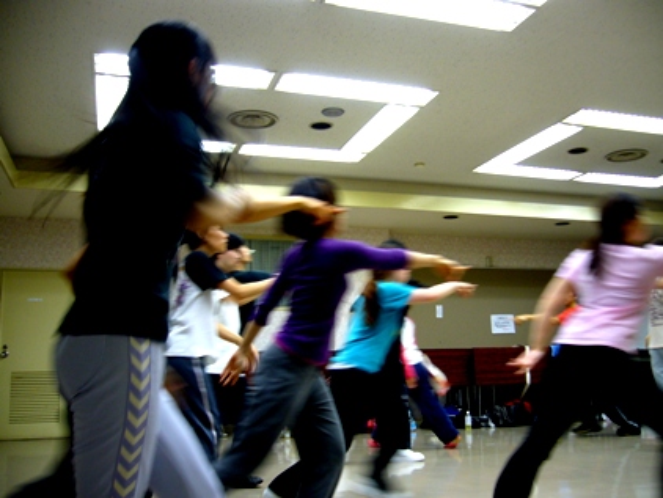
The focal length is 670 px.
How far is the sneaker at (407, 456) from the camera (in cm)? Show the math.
Edge pixels: (394, 455), (425, 458)
True size across the line of sight ≈ 23.2 cm
Size in the image = √((425 − 394)² + (458 − 455)²) = 31 px
Distance = focal length × true size ÷ size in the image = 670 × 23.2 ÷ 31 = 501.4 cm
